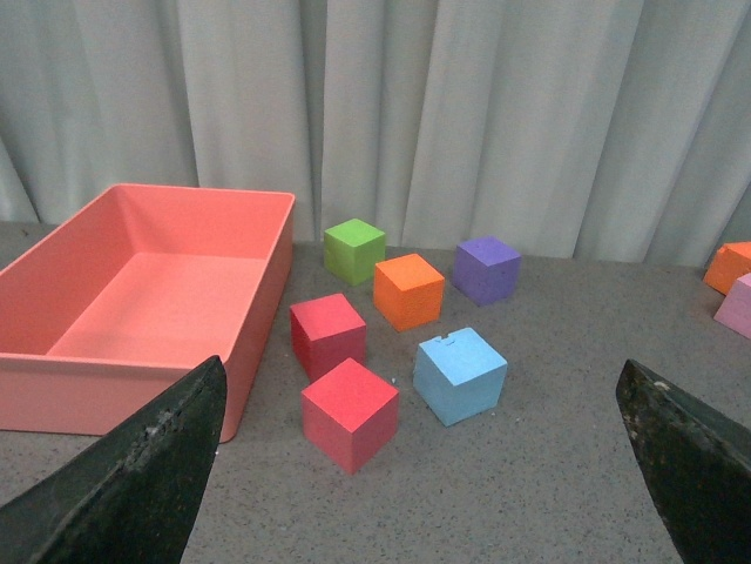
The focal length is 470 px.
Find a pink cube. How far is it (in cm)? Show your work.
Pixel: (350, 408)
Edge pixels: (317, 379), (383, 445)
Apparent span = sqrt((383 - 317)^2 + (445 - 379)^2) = 93 px
Physical span ≈ 8.1 cm
Depth = focal length * physical span / apparent span = 470 * 8.1 / 93 = 40.9 cm
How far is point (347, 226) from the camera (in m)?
0.64
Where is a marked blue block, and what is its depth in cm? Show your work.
Pixel: (460, 370)
Edge pixels: (418, 392), (502, 356)
Apparent span = sqrt((502 - 418)^2 + (392 - 356)^2) = 91 px
Physical span ≈ 8.9 cm
Depth = focal length * physical span / apparent span = 470 * 8.9 / 91 = 46.0 cm
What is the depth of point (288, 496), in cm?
37.2
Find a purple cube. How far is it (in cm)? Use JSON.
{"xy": [486, 264], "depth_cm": 57.5}
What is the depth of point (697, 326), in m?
0.60
